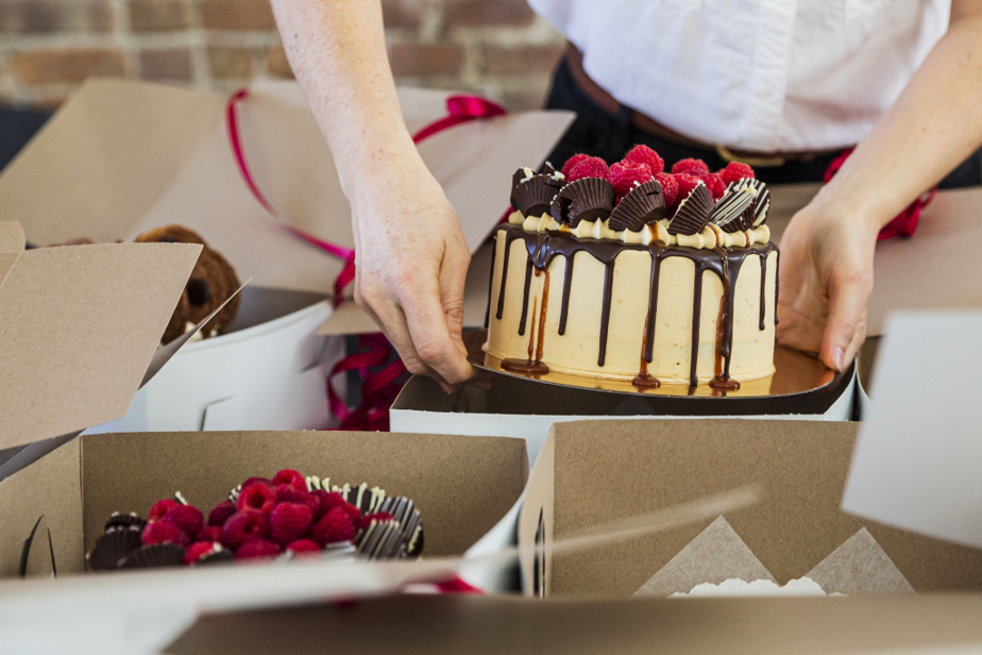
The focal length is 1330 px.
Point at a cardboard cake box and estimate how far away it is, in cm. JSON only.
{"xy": [246, 373], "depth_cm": 89.0}
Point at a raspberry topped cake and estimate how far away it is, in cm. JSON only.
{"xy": [637, 273], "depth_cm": 84.8}
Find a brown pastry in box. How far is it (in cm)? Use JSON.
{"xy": [199, 285], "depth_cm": 97.9}
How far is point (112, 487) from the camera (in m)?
0.75
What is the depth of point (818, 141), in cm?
107.6
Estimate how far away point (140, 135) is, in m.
1.18
